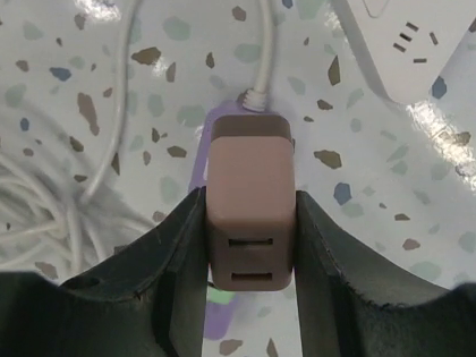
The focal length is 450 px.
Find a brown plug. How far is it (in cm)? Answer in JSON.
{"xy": [251, 172], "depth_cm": 13.2}
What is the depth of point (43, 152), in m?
0.326
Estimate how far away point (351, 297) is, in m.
0.062
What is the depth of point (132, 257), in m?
0.087
